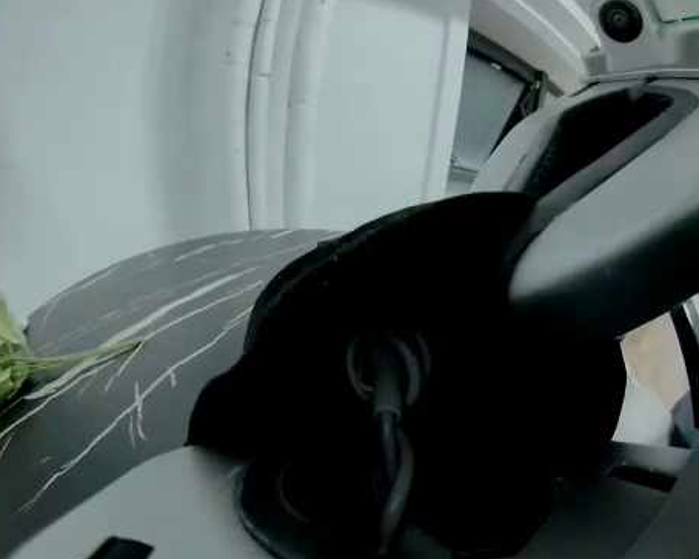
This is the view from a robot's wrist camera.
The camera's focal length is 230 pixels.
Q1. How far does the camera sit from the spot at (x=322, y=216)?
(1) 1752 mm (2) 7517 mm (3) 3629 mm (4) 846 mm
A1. (4)

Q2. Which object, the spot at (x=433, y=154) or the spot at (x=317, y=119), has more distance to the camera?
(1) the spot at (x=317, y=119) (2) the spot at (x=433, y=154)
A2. (2)

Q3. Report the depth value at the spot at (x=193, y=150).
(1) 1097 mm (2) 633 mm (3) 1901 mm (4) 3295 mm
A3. (2)

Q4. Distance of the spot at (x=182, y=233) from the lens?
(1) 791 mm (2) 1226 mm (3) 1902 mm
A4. (1)

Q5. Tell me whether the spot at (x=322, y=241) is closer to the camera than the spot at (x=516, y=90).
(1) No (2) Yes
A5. (2)

